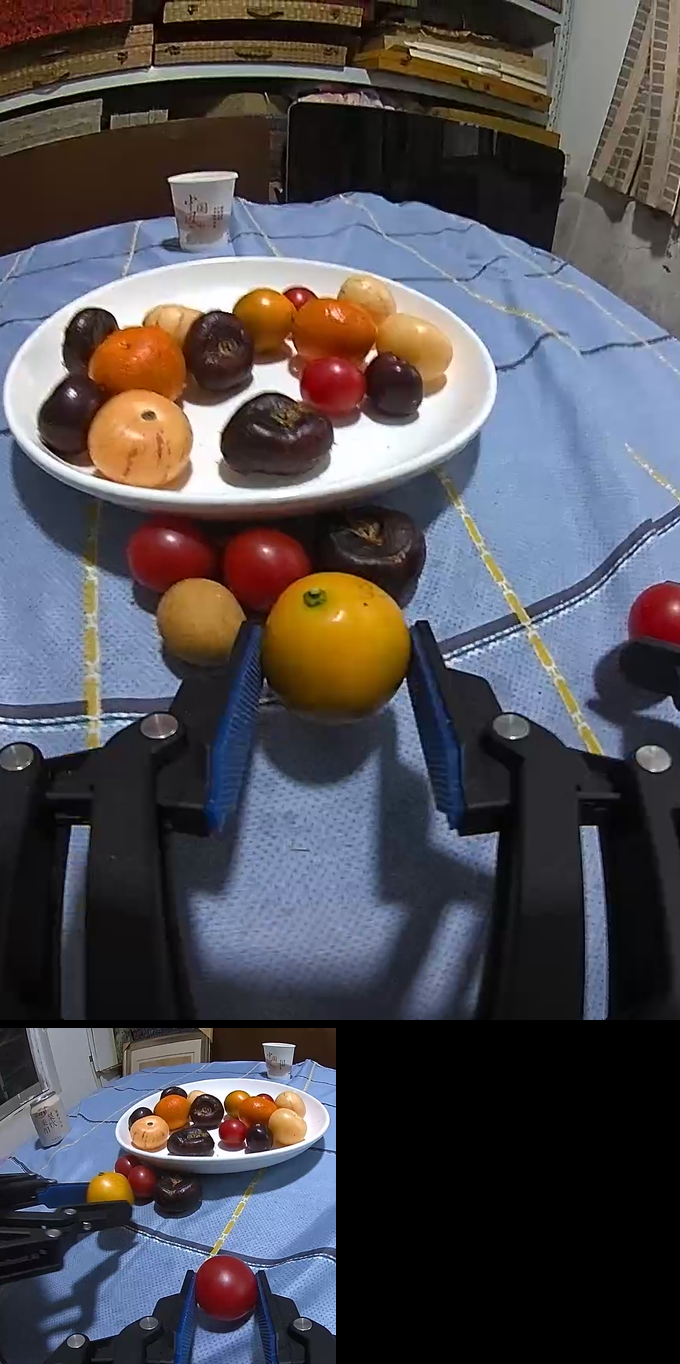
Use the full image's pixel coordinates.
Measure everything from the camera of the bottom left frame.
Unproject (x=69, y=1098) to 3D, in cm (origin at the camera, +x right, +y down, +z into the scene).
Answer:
(-65.8, -61.8, 140.4)

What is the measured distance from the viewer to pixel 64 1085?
4.402 feet

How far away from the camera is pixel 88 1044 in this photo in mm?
1347

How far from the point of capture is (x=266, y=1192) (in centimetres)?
19.9

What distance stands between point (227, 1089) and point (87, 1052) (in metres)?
1.431

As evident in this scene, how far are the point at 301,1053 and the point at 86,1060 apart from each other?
51.31 inches

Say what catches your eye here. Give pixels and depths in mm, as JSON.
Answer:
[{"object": "paper cup", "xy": [278, 1060], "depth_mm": 432}, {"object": "red tomato", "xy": [226, 1288], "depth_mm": 101}, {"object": "drink can", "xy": [49, 1120], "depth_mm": 388}, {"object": "yellow-orange fruit", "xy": [110, 1189], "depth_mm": 178}, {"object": "white plate", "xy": [317, 1132], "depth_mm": 208}]

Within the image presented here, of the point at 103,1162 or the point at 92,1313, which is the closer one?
the point at 92,1313

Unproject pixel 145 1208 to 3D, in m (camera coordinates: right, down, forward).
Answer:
(-0.021, 0.011, 0.221)

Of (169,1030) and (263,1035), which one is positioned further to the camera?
(169,1030)

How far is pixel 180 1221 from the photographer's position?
0.651 feet

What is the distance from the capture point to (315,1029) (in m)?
0.895

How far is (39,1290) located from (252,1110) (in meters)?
0.272

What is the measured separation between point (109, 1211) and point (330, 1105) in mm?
383

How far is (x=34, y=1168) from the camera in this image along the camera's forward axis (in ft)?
1.205

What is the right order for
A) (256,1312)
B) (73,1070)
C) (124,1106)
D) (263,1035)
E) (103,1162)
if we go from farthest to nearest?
(73,1070) → (263,1035) → (124,1106) → (103,1162) → (256,1312)

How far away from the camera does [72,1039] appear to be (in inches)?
48.85

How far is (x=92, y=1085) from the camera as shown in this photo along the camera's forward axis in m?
1.507
